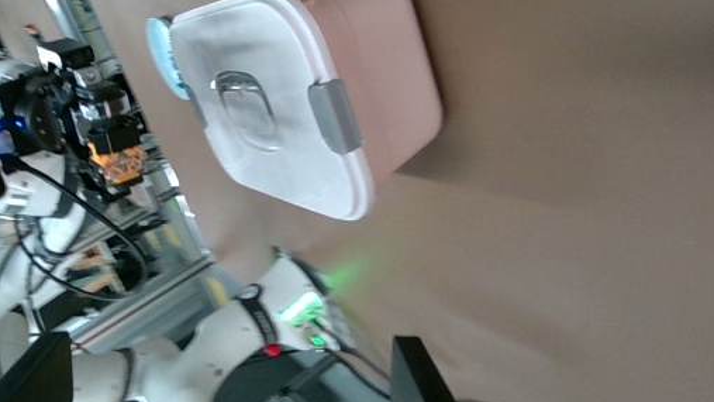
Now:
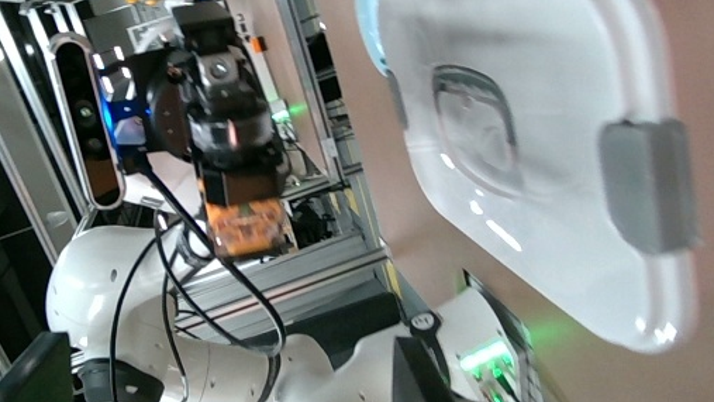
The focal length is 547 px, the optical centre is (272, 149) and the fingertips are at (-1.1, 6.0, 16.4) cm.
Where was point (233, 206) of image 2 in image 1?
[114, 153]
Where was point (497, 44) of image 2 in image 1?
[247, 51]
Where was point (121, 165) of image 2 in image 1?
[3, 167]
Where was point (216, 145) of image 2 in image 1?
[99, 117]
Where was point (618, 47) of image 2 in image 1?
[303, 44]
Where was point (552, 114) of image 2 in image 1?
[284, 88]
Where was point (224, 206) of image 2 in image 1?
[109, 153]
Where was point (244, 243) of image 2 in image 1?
[124, 175]
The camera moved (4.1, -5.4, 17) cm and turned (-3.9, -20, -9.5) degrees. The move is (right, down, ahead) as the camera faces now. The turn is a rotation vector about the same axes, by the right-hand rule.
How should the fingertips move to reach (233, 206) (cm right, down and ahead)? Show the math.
In image 1: (114, 153)
Lens distortion: small
Without the rotation = (114, 153) rotated by (3.9, 20, 9.5) degrees = (313, 106)
Shift in y = 106 − 206 = -100 px
Pixels from centre = 106 − 149 = -43 px
Depth = (focal length × move down − pixels from centre × move ahead) / shift = (547 × (-5.4) − (-43) × 17) / (-100) = (-2953.8 − (-731)) / (-100) = -2222.8 / (-100) = 22.2 cm
Right of the camera = (x − centre x) × depth / focal length = (233 − 272) × 22.2 / 547 = -1.6 cm
Down from the camera = (y − centre y) × depth / focal length = (206 − 149) × 22.2 / 547 = 2.3 cm
From the fingertips = (right, down, depth) − fingertips = (-1.6, 2.3, 22.2) − (-1.1, 6.0, 16.4) = (-0.5, -3.7, 5.8) cm
Would closing now pinch that exact spot? no
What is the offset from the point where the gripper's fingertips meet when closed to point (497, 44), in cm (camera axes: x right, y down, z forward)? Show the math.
In image 1: (247, 51)
Lens distortion: small, but the parallax is too slight for a reliable depth
Depth ≈ 32.4 cm
Right of the camera = (x − centre x) × depth / focal length = (497 − 272) × 32.4 / 547 = 13.3 cm
Down from the camera = (y − centre y) × depth / focal length = (44 − 149) × 32.4 / 547 = -6.2 cm
From the fingertips = (right, down, depth) − fingertips = (13.3, -6.2, 32.4) − (-1.1, 6.0, 16.4) = (14.4, -12.2, 16.0) cm
Would closing now pinch that exact spot? no
